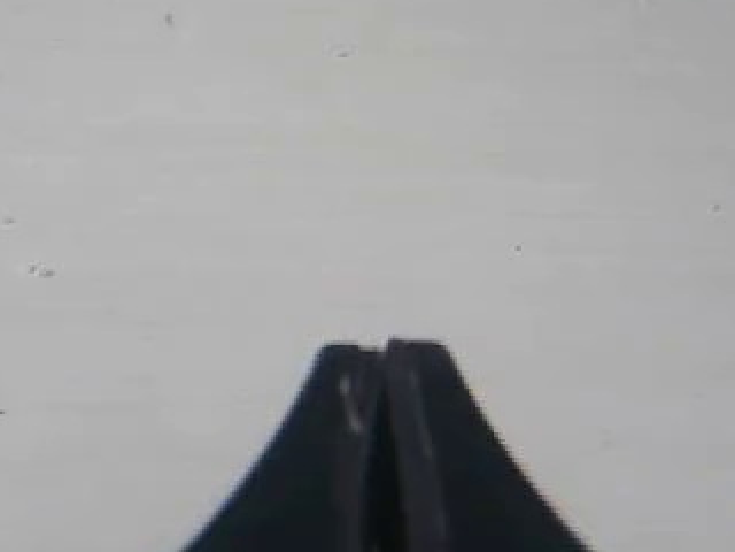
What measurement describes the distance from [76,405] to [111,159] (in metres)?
0.123

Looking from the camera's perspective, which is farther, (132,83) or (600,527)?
(132,83)

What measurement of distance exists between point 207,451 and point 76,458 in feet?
0.121

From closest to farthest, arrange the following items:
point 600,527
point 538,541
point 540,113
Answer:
point 538,541 → point 600,527 → point 540,113

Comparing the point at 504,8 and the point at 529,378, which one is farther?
the point at 504,8

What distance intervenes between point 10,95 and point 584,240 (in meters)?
0.244

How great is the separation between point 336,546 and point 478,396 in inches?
10.81

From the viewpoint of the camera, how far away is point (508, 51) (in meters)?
0.504

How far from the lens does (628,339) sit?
373mm

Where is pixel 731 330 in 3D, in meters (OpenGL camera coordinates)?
(0.120, -0.017, -0.377)

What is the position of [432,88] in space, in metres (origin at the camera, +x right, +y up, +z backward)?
(0.028, 0.080, -0.481)

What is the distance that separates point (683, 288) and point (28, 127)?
0.852 ft

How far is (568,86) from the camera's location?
0.484m

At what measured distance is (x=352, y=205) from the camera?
0.421m

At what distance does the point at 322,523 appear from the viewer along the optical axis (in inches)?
3.32

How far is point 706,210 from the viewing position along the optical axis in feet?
1.388

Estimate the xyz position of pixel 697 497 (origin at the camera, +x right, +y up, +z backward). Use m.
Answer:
(0.092, -0.061, -0.329)

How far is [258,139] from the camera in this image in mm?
452

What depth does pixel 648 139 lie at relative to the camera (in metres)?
0.456

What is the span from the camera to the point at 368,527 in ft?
0.294

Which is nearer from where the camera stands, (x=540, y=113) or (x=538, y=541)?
(x=538, y=541)

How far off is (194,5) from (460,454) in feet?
1.535

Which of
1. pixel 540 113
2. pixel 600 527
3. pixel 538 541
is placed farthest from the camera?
pixel 540 113
